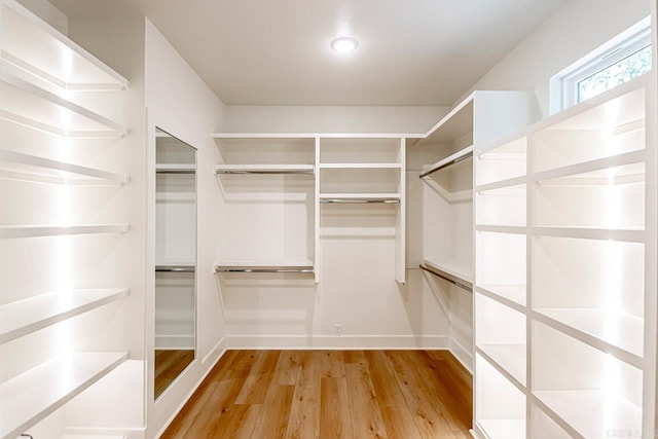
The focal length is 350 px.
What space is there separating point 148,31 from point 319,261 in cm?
225

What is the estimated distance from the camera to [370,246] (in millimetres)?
3740

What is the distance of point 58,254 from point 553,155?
269 centimetres

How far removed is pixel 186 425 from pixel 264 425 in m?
0.52

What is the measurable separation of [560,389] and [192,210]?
263 cm

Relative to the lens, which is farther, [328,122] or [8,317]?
[328,122]

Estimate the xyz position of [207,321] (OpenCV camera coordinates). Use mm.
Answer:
(-1088, 909, 3162)

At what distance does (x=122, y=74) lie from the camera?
2064mm

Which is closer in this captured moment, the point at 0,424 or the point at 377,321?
the point at 0,424

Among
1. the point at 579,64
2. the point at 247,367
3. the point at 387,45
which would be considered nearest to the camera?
the point at 579,64

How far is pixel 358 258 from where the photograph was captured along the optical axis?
3744mm

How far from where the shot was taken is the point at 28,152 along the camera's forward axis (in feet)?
6.02

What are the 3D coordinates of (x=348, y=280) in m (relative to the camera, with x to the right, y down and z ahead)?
(0.20, 0.64, 3.75)

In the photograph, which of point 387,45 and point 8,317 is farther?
point 387,45

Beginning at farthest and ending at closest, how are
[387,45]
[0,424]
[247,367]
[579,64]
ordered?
[247,367] → [387,45] → [579,64] → [0,424]

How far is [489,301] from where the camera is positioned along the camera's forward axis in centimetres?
222

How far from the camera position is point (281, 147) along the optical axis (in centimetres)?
372

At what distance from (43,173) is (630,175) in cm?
287

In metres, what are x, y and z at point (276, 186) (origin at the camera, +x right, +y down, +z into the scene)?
(-0.56, -0.35, 3.73)

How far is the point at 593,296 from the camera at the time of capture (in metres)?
1.63

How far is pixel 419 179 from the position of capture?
3775 millimetres

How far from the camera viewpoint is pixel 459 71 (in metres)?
2.87

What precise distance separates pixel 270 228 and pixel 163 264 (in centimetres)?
148
